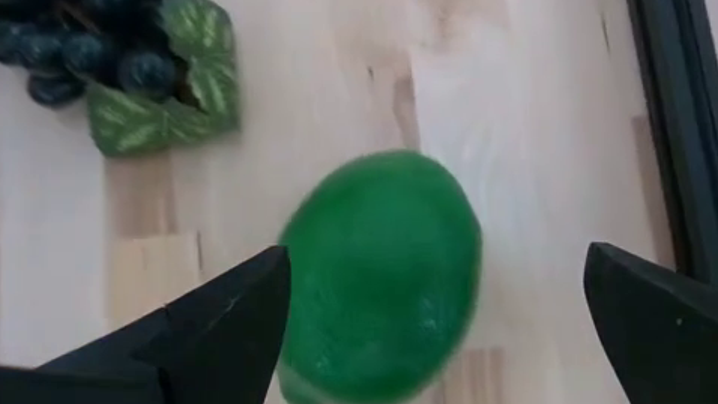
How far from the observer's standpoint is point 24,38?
0.176m

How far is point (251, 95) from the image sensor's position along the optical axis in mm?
207

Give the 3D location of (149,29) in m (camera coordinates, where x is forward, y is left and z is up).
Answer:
(0.177, 0.075, 0.062)

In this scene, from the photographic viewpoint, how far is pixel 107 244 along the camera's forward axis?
0.675 ft

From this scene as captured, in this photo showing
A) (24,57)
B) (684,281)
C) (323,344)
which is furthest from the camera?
(24,57)

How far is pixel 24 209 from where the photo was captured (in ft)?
0.692

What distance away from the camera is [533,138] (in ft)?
0.634

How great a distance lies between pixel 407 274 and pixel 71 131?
164 mm

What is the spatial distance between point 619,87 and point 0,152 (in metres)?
0.262

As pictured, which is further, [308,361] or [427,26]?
[427,26]

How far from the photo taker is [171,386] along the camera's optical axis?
64 mm

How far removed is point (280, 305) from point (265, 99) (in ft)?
0.415

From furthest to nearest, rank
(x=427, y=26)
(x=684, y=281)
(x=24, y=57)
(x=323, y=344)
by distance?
(x=427, y=26) > (x=24, y=57) > (x=323, y=344) > (x=684, y=281)

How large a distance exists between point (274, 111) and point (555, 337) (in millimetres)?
144

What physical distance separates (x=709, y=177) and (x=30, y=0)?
0.832 feet

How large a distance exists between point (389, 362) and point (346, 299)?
0.071 feet

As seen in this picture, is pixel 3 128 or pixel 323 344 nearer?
pixel 323 344

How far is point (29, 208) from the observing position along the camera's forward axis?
21.1 centimetres

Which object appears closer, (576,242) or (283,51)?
(576,242)

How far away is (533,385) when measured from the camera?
0.183 meters

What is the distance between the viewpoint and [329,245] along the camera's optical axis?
139 mm

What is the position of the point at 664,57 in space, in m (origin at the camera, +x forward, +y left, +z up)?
(0.182, -0.121, 0.057)

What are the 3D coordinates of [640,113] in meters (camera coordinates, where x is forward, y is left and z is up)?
(0.190, -0.115, 0.036)
